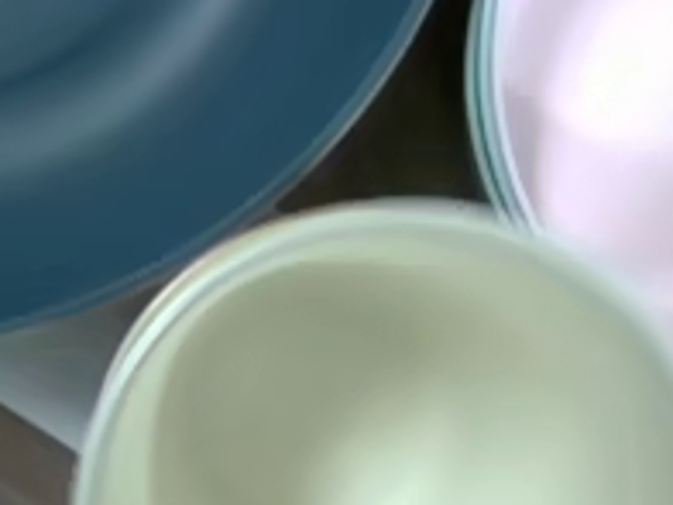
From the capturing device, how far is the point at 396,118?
25.4 centimetres

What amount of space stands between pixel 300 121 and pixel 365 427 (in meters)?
0.063

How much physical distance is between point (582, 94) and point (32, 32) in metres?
0.113

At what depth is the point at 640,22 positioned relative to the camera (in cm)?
24.1

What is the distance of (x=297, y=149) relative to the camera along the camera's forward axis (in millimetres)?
186

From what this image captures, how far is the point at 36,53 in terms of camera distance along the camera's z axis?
0.220 metres

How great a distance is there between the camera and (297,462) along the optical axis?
216 mm

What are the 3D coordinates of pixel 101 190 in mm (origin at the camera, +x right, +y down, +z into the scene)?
(-44, -12, 206)

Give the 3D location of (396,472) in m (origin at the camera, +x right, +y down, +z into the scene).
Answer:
(0.011, 0.043, 0.216)

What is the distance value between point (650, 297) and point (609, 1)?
6.1 centimetres

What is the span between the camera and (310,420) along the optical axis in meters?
0.216

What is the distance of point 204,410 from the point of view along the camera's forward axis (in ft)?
0.690

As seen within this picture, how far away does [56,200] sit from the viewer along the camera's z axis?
20.7 cm

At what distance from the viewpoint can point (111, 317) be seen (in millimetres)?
242

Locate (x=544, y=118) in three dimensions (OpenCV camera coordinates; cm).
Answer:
(4.1, -2.7, 23.9)
